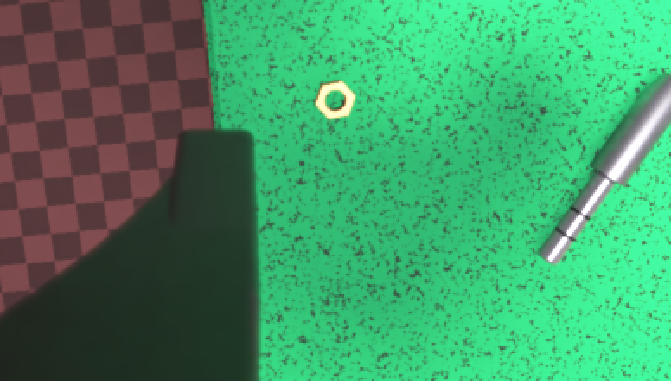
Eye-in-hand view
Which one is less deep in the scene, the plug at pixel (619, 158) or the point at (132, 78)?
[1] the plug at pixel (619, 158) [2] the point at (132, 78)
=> 1
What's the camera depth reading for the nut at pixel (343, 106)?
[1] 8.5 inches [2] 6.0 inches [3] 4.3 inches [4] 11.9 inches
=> 1
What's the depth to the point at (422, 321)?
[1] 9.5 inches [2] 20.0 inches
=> 1
